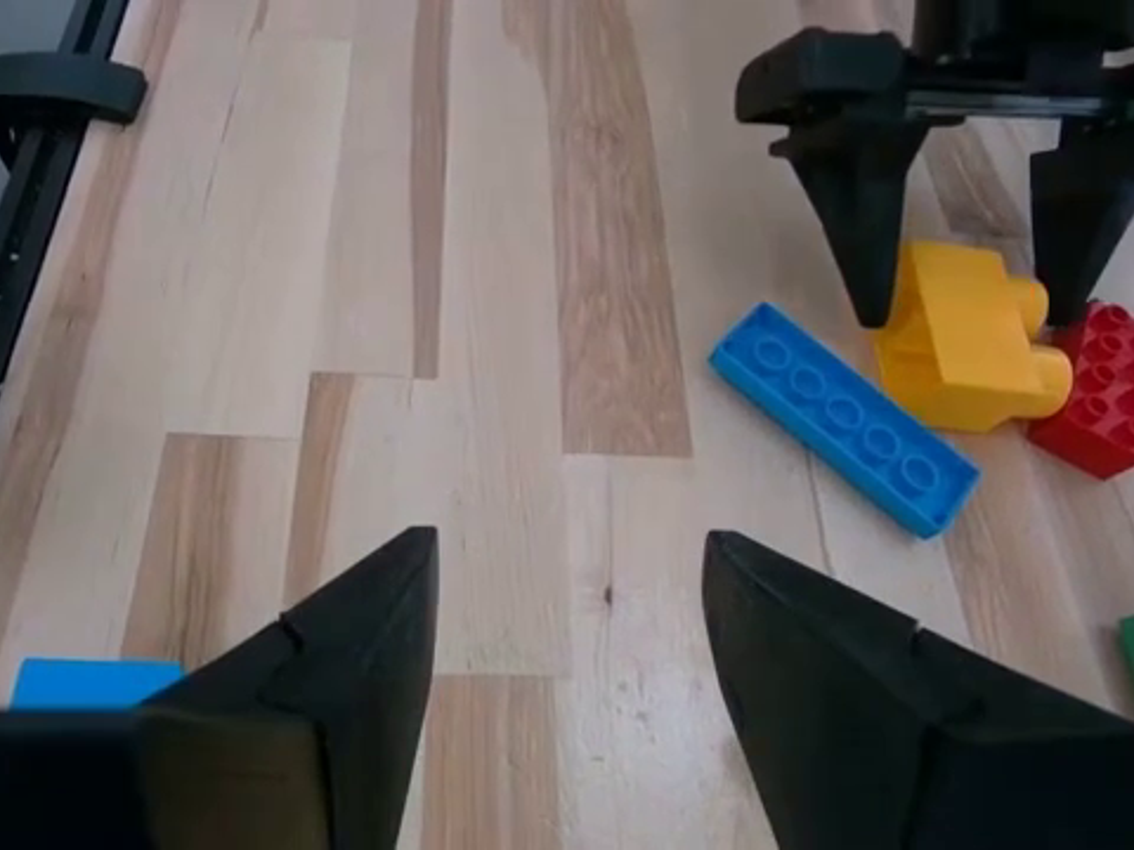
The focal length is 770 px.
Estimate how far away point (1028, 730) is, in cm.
5.5
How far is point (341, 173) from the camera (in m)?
0.308
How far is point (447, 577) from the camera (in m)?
0.240
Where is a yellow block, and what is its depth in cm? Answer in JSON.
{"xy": [965, 374], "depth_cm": 26.2}
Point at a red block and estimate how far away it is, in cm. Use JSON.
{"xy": [1097, 435], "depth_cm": 27.1}
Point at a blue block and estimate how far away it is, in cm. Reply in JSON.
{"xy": [908, 471], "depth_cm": 26.5}
